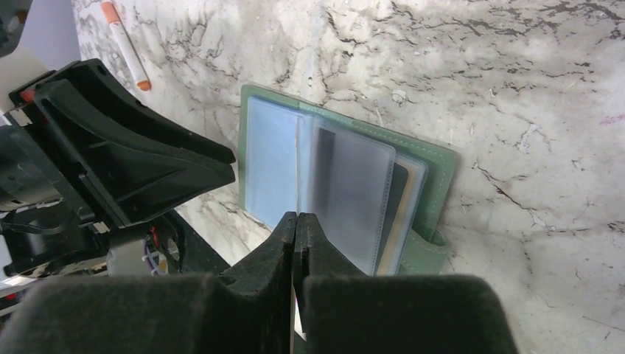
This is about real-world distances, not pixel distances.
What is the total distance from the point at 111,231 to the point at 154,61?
0.749 ft

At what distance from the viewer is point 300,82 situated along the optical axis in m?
0.200

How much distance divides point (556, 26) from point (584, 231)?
0.251 feet

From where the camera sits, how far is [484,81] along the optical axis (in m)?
0.131

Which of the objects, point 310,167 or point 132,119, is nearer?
point 310,167

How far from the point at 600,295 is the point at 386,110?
117mm

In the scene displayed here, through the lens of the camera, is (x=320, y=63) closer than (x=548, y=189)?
No

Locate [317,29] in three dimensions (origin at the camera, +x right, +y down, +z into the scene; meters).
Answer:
(0.001, -0.086, 0.182)

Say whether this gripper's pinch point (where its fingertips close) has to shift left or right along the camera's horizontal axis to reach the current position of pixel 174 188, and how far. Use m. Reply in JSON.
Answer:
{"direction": "left", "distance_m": 0.097}

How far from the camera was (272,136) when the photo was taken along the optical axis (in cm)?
21.9

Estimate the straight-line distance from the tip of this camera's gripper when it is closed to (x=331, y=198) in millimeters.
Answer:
49

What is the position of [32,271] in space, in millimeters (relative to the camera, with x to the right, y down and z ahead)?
(-305, 100, 340)

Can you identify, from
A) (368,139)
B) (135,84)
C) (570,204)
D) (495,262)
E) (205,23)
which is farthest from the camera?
(135,84)

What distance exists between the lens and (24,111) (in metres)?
0.173

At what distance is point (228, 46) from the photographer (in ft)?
0.796

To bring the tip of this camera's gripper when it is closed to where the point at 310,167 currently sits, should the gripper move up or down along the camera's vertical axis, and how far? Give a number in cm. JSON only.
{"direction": "up", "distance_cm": 2.6}

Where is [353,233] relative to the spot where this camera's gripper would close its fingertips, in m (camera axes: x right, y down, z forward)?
(0.029, 0.013, 0.037)

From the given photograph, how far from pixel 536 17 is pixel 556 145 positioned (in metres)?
0.047

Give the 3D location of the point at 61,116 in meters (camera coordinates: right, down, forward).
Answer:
(-0.146, -0.036, 0.182)

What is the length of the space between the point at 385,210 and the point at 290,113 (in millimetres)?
86

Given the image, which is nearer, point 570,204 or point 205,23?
point 570,204

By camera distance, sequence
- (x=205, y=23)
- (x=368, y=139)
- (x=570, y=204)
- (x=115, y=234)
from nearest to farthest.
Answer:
(x=570, y=204) < (x=368, y=139) < (x=205, y=23) < (x=115, y=234)

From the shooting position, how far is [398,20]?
149 millimetres

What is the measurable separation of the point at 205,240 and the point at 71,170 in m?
0.177

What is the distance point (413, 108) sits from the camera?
0.506ft

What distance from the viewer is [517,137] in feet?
0.418

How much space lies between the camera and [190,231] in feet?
1.260
